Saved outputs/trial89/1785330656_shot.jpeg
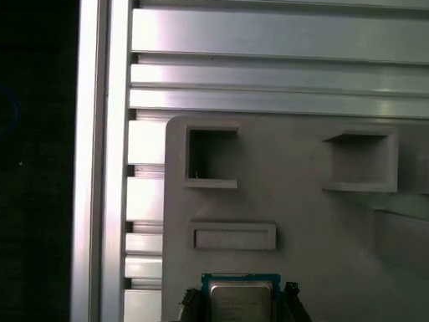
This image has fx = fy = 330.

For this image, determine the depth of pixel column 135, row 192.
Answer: 235 millimetres
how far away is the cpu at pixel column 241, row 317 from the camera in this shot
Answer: 150 millimetres
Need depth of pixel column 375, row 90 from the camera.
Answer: 239 millimetres
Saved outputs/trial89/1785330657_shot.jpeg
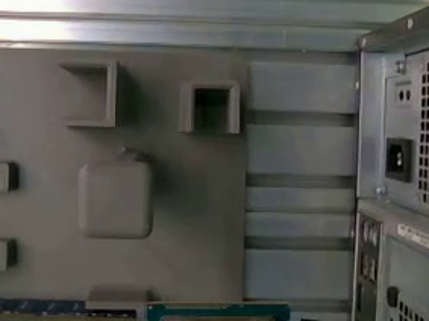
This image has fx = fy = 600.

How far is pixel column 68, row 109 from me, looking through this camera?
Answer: 369 millimetres
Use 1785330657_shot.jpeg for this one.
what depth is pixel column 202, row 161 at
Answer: 377 millimetres
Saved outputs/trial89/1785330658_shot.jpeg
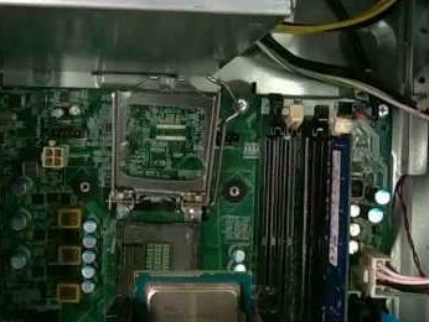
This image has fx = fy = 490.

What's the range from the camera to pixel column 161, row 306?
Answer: 153 millimetres
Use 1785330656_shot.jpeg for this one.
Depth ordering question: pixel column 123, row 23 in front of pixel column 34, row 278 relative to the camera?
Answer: yes
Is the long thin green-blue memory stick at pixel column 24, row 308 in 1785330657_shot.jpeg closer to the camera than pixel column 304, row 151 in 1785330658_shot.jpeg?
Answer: no
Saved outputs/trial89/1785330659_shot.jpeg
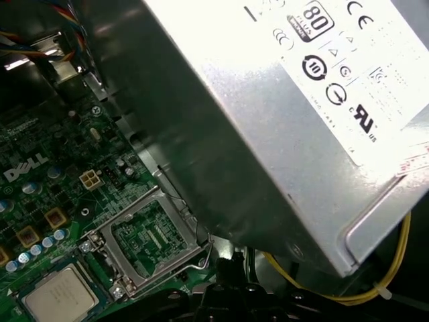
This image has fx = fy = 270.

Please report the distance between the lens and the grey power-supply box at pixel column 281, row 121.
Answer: 60 millimetres
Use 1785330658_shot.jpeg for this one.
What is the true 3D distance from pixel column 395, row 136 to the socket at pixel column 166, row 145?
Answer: 120 millimetres
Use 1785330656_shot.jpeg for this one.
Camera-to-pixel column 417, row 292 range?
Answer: 225 millimetres
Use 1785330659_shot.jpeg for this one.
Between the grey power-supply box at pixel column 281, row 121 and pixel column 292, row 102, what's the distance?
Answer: 6 millimetres
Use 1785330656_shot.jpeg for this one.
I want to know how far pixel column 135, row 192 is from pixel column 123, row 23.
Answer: 120 millimetres
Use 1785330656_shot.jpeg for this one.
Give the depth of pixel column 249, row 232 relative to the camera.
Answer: 217 millimetres
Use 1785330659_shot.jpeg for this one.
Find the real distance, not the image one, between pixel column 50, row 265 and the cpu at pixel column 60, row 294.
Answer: 18 millimetres
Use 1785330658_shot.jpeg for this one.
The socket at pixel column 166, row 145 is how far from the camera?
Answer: 244 millimetres
